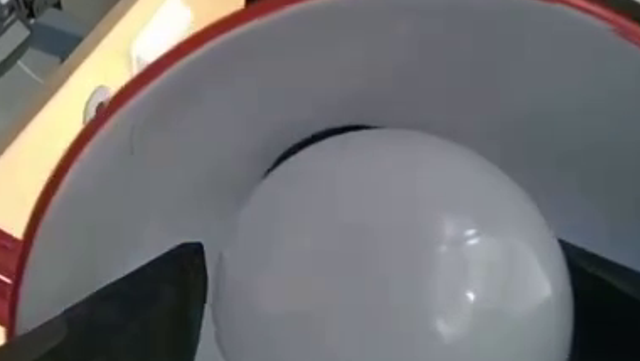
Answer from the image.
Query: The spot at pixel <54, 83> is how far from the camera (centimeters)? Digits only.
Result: 74.4
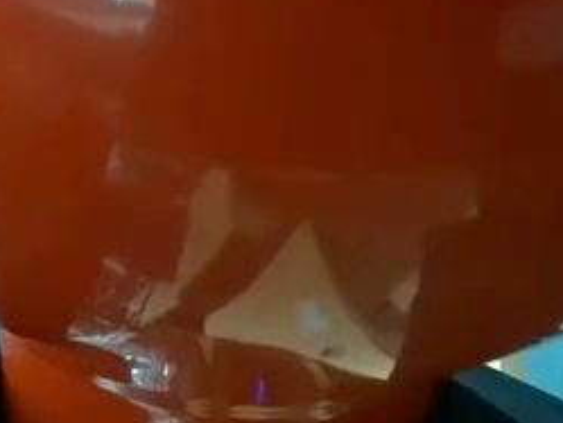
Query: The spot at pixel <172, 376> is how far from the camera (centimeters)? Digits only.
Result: 6.9
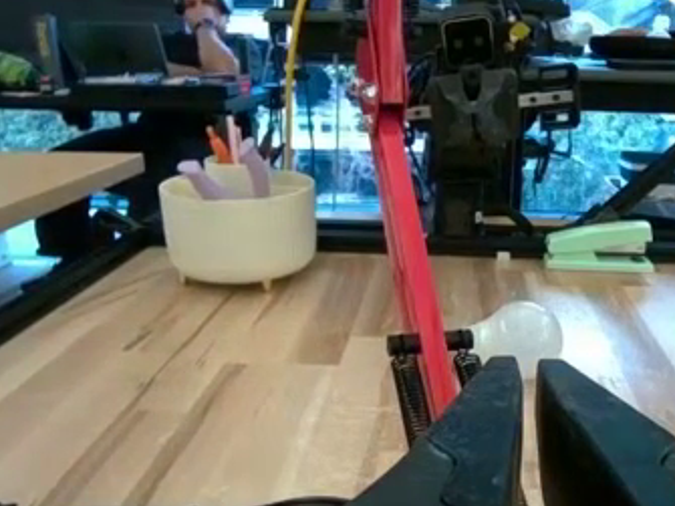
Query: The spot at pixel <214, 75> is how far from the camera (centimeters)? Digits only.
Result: 242.2
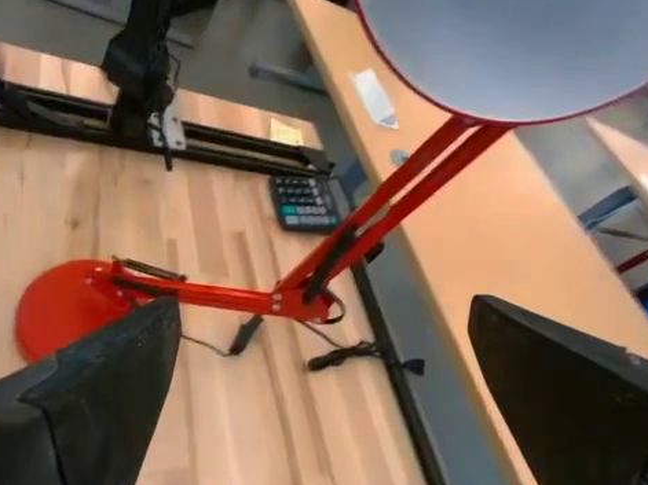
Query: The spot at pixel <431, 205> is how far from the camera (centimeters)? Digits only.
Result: 91.0
